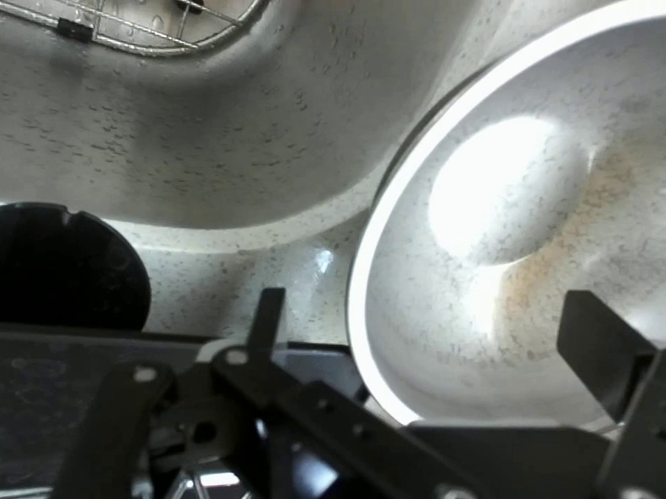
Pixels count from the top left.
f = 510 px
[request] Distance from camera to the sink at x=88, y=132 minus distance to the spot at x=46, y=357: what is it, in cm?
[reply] 12.4 cm
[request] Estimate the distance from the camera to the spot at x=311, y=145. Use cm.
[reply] 29.2 cm
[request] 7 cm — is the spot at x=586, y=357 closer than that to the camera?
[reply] no
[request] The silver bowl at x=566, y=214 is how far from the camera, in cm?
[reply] 26.5 cm
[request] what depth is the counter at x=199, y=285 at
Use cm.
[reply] 22.7 cm
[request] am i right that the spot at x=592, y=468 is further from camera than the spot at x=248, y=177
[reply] no
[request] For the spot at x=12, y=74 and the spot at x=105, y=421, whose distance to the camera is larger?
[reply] the spot at x=12, y=74
